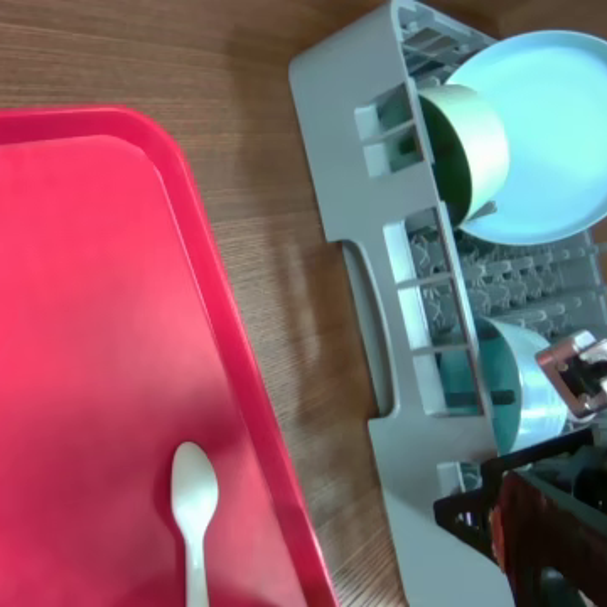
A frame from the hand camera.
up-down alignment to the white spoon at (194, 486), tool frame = down by 166 millimetres
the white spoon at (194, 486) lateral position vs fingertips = left by 24 millimetres
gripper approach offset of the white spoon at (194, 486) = 172 millimetres
